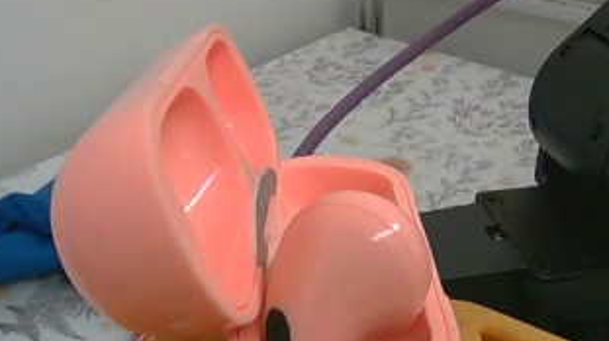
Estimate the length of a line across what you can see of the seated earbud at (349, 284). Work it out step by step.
Real span ≈ 1.5 cm
Edges: (271, 271), (426, 297)
Span in the image = √((426 − 271)² + (297 − 271)²) = 157 px
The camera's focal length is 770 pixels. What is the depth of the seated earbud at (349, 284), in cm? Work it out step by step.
Distance = focal length × real span ÷ span in the image = 770 × 1.5 ÷ 157 = 7.4 cm
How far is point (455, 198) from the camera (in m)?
0.67
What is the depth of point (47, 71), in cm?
78.5
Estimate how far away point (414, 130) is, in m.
0.79
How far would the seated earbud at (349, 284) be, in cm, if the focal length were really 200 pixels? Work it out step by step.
Distance = focal length × real span ÷ span in the image = 200 × 1.5 ÷ 157 = 1.9 cm
